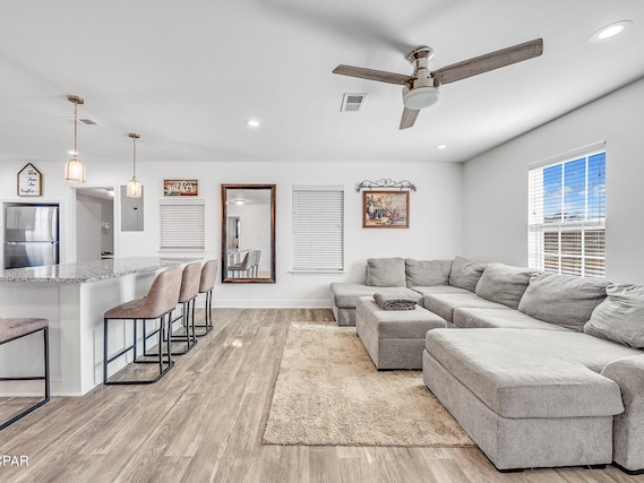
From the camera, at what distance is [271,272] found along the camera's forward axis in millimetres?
5434

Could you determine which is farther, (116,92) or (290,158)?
(290,158)

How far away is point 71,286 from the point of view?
2.32 meters

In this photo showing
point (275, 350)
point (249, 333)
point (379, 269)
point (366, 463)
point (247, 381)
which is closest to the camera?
point (366, 463)

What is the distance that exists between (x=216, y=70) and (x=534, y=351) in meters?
3.01

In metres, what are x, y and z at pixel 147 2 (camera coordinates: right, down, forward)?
(-0.97, -1.32, 1.69)

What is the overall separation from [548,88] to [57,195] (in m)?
6.96

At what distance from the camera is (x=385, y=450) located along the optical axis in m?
1.81

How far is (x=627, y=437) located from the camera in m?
1.64

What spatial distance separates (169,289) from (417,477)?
2.27 m

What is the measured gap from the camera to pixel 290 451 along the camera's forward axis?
5.83 ft

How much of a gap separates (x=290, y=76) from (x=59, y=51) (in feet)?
5.31

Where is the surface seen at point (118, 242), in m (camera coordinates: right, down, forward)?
(-3.55, 0.02, 5.30)

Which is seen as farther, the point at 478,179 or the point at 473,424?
the point at 478,179

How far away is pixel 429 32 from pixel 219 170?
4162 mm

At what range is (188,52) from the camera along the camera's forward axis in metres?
2.16

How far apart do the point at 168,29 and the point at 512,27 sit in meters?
2.13

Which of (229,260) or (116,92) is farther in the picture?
(229,260)

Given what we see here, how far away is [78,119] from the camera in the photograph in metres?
3.33

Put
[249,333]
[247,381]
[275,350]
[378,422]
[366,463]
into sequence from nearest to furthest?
[366,463], [378,422], [247,381], [275,350], [249,333]

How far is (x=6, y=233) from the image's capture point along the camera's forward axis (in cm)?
508

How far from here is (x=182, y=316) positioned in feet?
13.4

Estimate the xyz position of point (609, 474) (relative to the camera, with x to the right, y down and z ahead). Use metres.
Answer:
(1.47, 1.20, 1.67)
